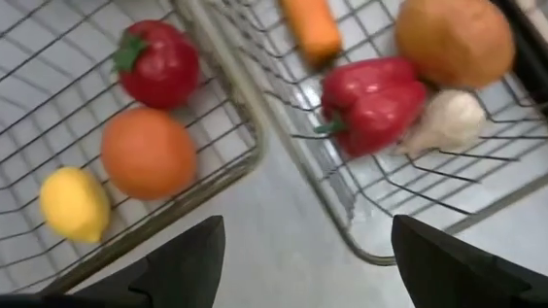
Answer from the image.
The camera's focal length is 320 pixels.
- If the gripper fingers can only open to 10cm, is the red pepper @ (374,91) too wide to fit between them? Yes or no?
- No
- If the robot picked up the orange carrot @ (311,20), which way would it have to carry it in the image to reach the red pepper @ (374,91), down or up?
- Down
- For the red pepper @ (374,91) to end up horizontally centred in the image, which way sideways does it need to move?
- Left
